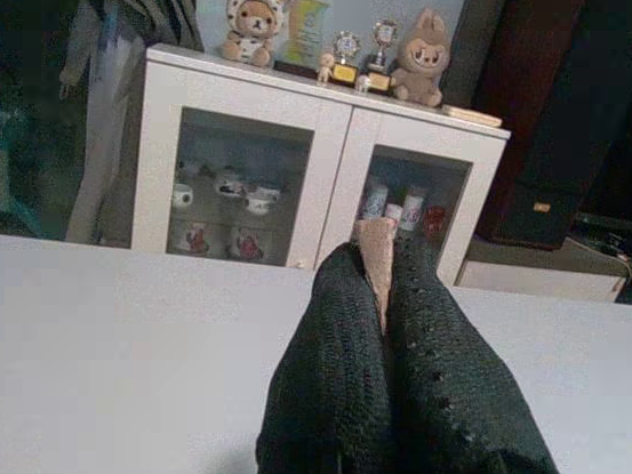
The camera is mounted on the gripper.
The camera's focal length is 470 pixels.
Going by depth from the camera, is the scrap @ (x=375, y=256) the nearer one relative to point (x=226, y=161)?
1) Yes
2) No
1
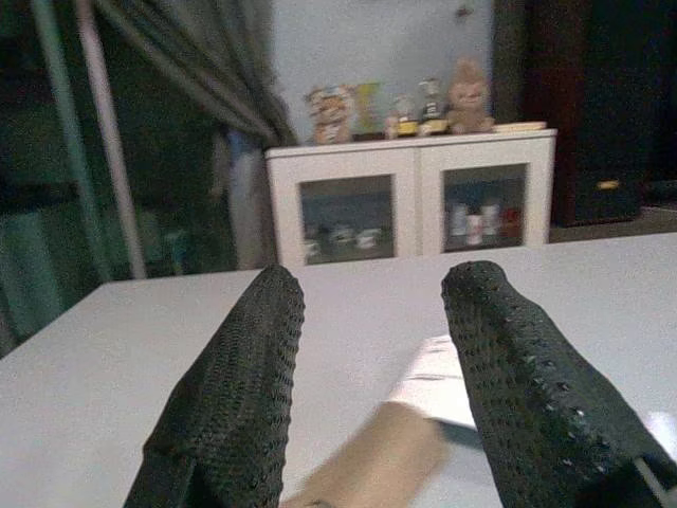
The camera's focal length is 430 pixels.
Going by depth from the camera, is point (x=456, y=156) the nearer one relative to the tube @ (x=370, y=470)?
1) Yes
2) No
2
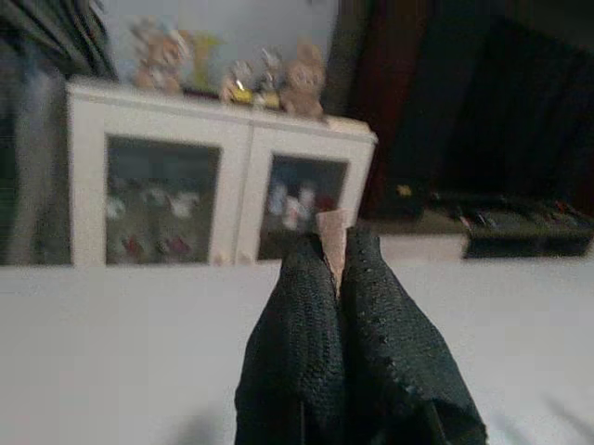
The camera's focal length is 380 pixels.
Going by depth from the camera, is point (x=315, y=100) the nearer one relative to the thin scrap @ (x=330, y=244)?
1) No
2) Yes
1
